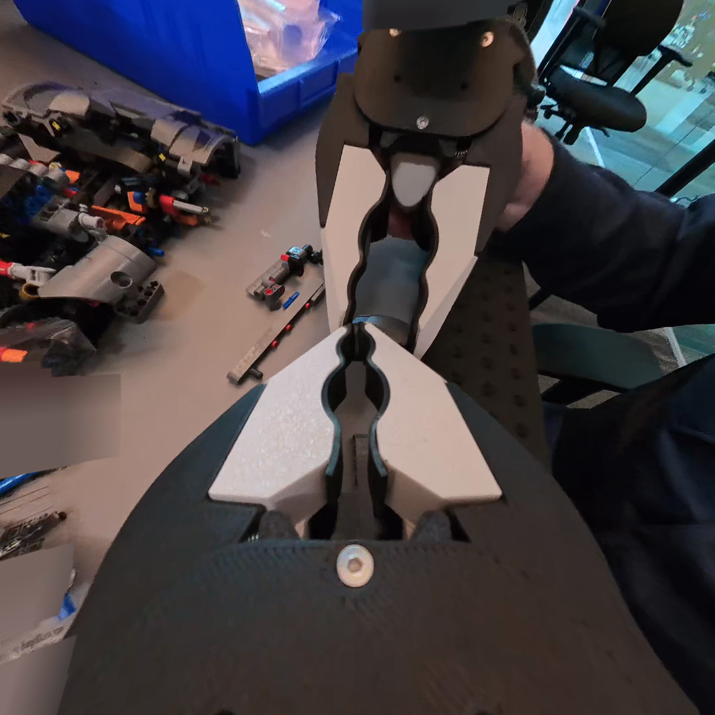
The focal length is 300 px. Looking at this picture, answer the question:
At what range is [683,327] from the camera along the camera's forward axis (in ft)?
5.27

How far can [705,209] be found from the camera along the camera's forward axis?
25.1 cm

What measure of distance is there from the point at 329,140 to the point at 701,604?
0.33 metres

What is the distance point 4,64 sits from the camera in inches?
10.50

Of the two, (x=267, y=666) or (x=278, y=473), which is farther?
(x=278, y=473)

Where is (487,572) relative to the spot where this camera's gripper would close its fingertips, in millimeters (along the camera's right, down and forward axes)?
(21, 50, -103)

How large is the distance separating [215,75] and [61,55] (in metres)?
0.18

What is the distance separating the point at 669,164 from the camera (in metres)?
2.45

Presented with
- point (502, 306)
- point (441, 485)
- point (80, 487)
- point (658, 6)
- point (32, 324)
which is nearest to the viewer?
point (441, 485)

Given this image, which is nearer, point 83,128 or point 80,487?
point 80,487

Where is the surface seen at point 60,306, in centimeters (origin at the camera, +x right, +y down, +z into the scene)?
(-15.7, -2.7, 15.9)

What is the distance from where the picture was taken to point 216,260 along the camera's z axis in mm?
224

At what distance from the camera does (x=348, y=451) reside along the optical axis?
182 mm

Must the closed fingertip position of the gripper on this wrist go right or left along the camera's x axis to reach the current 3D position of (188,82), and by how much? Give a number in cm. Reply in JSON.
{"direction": "left", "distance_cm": 15.1}

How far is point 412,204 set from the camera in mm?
178

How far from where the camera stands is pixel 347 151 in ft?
0.49

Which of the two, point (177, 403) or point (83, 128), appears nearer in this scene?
point (177, 403)

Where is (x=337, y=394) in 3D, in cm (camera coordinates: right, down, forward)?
(-0.7, 1.3, 10.5)

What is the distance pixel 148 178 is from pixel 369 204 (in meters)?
0.15

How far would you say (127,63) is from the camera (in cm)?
28.4

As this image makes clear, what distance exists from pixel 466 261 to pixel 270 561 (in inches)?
5.64

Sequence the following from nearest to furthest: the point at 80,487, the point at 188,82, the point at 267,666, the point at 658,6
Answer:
the point at 267,666 < the point at 80,487 < the point at 188,82 < the point at 658,6

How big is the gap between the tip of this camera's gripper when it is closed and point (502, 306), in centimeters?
15.3

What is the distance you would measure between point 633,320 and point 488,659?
15.62 inches

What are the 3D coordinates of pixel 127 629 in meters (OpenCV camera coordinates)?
(-0.033, 0.039, 0.043)

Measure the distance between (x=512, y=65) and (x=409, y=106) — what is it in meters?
0.05

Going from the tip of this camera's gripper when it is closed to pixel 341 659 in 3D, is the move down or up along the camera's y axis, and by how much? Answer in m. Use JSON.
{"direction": "down", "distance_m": 0.056}
